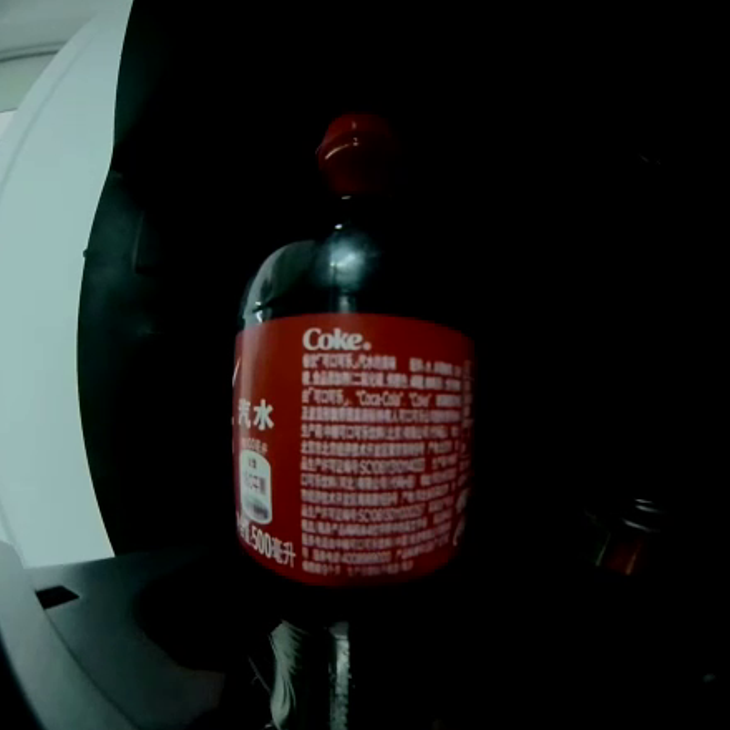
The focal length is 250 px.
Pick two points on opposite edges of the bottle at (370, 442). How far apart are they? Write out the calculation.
Physical size ≈ 8.6 cm
Edges: (233, 440), (469, 445)
Size in the image = √((469 - 233)² + (445 - 440)²) = 236 px
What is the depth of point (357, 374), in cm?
6.9
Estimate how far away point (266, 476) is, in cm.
7.5
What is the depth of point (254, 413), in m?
0.078
